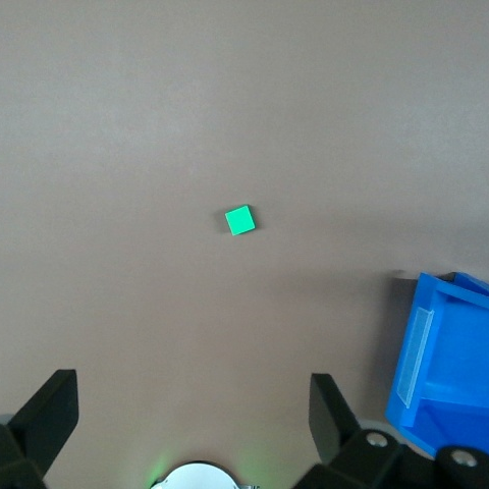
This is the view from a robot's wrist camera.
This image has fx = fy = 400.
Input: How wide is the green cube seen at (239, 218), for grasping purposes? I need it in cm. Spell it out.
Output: four centimetres
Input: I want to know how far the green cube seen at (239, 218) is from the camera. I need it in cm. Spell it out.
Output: fifty-nine centimetres
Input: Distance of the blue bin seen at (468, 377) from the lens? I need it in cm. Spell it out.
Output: sixty-four centimetres
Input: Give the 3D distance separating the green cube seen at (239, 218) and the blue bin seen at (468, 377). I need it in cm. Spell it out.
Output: forty-five centimetres
